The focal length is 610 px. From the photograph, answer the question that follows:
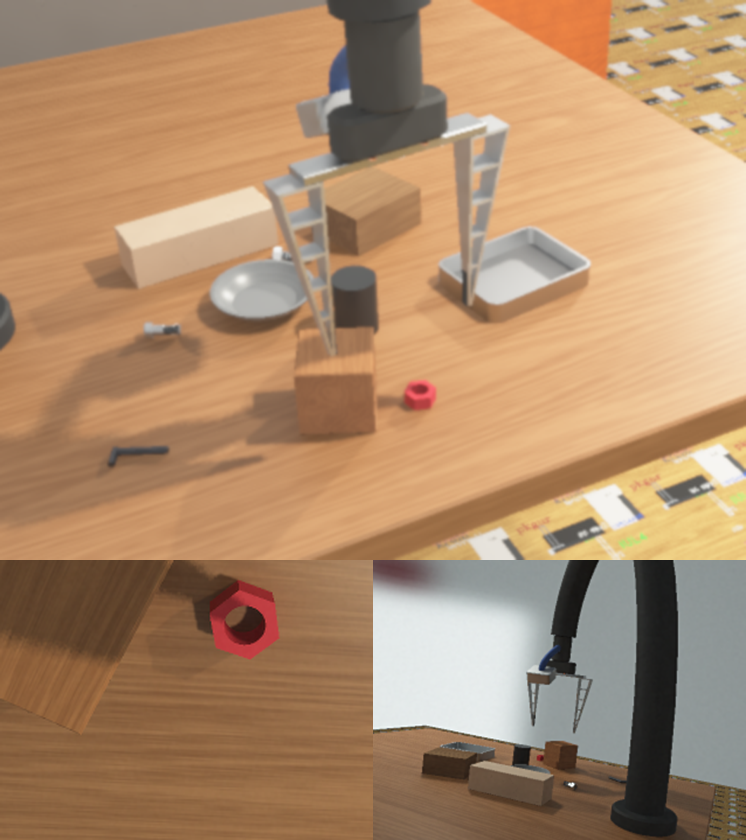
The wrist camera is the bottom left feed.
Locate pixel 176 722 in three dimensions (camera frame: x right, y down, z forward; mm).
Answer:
(-3, 8, 207)

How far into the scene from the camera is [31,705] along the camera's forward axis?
0.15 meters

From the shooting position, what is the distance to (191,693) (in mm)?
201

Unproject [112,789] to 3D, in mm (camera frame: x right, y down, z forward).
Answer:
(-26, 32, 221)

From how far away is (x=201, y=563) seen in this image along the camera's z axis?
0.18 meters

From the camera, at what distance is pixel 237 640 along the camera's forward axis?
0.600ft

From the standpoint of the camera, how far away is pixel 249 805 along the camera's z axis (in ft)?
0.73

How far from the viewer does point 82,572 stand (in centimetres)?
13.1

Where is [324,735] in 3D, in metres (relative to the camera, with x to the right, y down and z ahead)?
(0.047, 0.012, 0.206)

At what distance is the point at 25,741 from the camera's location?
8.37 inches

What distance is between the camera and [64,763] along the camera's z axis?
216mm

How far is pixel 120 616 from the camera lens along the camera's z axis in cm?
13.6
